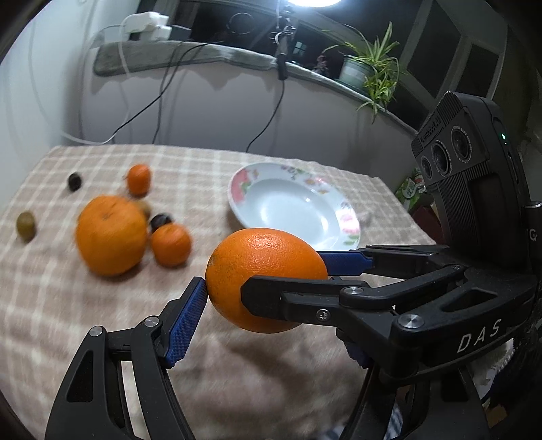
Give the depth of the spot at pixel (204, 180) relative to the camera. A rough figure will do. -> 28 centimeters
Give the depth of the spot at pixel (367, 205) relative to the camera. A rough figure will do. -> 39 centimeters
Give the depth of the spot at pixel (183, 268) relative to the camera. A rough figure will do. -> 18 centimeters
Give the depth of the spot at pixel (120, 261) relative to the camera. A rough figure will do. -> 14 centimeters
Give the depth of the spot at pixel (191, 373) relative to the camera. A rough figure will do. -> 12 centimeters
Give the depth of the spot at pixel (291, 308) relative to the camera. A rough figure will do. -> 7 centimeters
